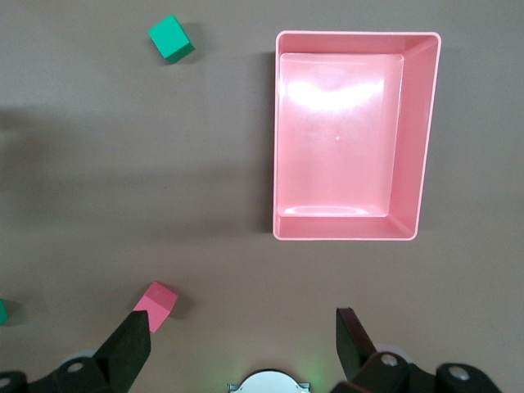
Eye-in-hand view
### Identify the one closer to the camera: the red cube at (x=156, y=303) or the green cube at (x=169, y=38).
the green cube

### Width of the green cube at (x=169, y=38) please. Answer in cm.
5.1 centimeters

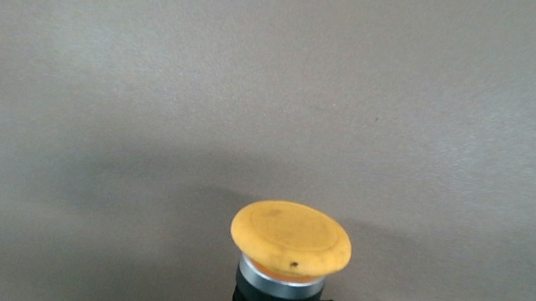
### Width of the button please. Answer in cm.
4.0 centimeters

